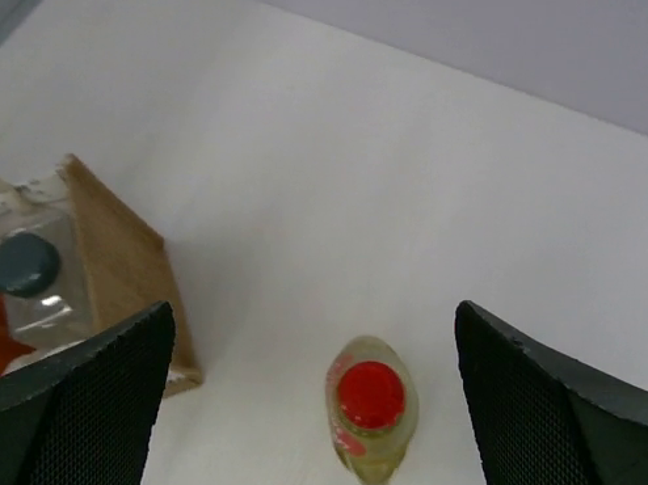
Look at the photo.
Question: How wide is the dark round cap at (x=26, y=260) from the gripper's point of view (millimetres)? Roughly is fine.
Answer: 35

Question: Distance of the dark round cap at (x=26, y=260) from the lens (millimetres)? Roughly is fine.
Answer: 283

